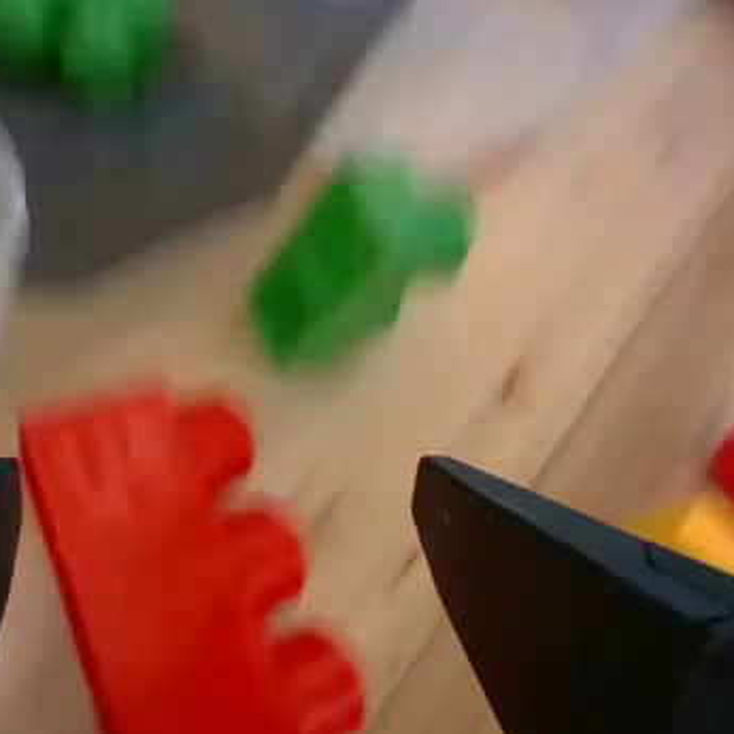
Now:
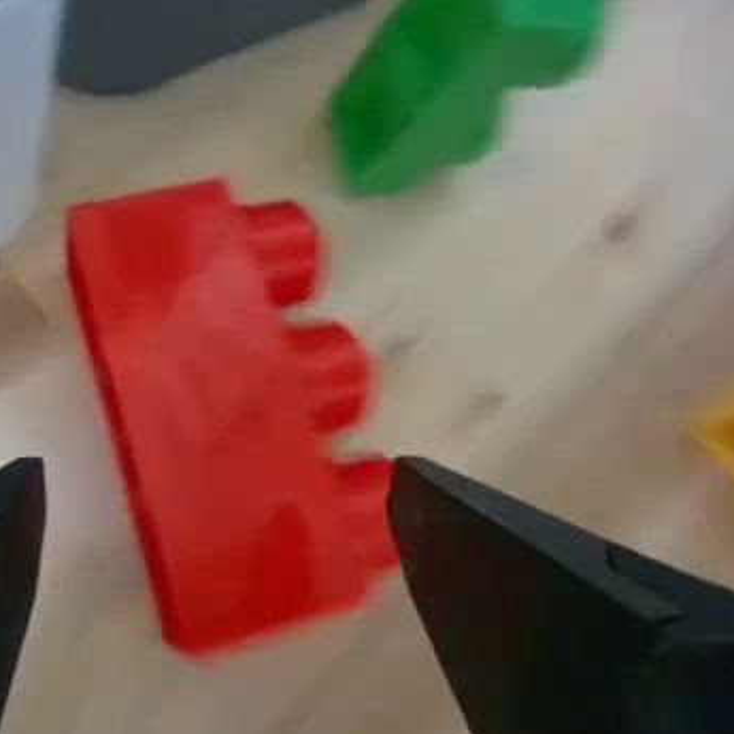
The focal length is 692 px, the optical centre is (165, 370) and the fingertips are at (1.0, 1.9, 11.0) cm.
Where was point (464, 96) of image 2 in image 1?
[365, 300]
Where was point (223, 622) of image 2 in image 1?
out of view
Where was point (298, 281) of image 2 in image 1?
[231, 471]
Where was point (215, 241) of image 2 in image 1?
[153, 443]
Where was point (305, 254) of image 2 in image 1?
[235, 446]
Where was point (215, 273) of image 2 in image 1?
[155, 472]
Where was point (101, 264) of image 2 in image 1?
[52, 467]
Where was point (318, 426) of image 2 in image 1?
[256, 607]
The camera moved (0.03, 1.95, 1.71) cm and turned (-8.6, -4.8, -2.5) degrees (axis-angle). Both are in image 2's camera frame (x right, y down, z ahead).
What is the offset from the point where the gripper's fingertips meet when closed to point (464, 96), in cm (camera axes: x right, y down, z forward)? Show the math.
Same point in image 1: (365, 300)
Lens distortion: small
Without the rotation = (365, 300) rotated by (8.6, 4.8, 2.5) degrees = (441, 200)
Parallax in y = 200 - 96 = 104 px
Pixels from centre = 200 - 370 = -170 px
Depth = (focal length · move down - pixels from centre · move ahead) / parallax = (692 · 1.95 - (-170) · 1.71) / 104 = (1349.4 - (-290.7)) / 104 = 1640.1 / 104 = 15.8 cm
Right of the camera = (x - centre x) · depth / focal length = (464 - 165) · 15.8 / 692 = 6.8 cm
Down from the camera = (y - centre y) · depth / focal length = (96 - 370) · 15.8 / 692 = -6.3 cm
Offset = (right, down, depth) - fingertips = (6.8, -6.3, 15.8) - (1.0, 1.9, 11.0) = (5.8, -8.2, 4.8) cm
Between the fingers? no
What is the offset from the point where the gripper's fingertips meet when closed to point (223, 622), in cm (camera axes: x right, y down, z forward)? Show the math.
Same point in image 1: out of view, so can't triangulate
Estimated depth ≈ 12.4 cm
Right of the camera = (x - centre x) · depth / focal length = (223 - 165) · 12.4 / 692 = 1.0 cm
Down from the camera = (y - centre y) · depth / focal length = (622 - 370) · 12.4 / 692 = 4.5 cm
Offset = (right, down, depth) - fingertips = (1.0, 4.5, 12.4) - (1.0, 1.9, 11.0) = (0.0, 2.6, 1.4) cm
Between the fingers? no
